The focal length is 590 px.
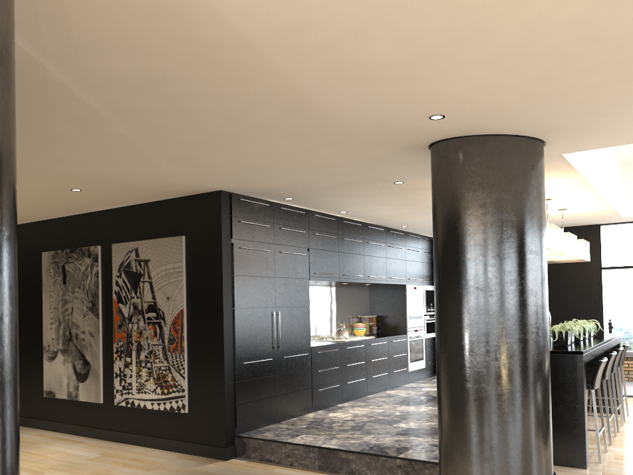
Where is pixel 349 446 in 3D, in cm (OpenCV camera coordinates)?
(31, 194, 529)

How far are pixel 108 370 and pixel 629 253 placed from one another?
7879 mm

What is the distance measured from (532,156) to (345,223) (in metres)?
3.89

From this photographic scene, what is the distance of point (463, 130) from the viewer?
419cm

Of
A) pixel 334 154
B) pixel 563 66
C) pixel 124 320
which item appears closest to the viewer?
pixel 563 66

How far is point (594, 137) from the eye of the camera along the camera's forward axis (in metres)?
4.46

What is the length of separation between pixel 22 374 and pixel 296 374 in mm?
3854

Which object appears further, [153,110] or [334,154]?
[334,154]

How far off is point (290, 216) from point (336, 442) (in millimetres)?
2731

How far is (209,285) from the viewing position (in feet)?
19.7

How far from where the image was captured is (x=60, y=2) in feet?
7.76

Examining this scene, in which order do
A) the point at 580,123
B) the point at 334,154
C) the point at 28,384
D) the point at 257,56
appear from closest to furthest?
1. the point at 257,56
2. the point at 580,123
3. the point at 334,154
4. the point at 28,384

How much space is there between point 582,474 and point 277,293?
354 centimetres

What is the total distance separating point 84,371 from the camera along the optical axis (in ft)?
22.9

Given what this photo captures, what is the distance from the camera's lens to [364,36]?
2729 millimetres

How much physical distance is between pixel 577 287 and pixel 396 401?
12.8ft

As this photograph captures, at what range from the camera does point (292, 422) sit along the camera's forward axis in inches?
254

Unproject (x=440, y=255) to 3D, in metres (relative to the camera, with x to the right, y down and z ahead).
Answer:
(0.92, 0.13, 4.36)

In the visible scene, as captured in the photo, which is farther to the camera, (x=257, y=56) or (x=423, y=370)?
(x=423, y=370)

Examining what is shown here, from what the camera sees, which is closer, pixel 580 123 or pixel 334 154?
pixel 580 123

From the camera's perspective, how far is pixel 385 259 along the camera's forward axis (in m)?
9.03

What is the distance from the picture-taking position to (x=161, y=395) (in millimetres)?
6226

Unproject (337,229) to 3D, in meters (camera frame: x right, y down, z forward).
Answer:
(0.28, -0.11, 7.89)
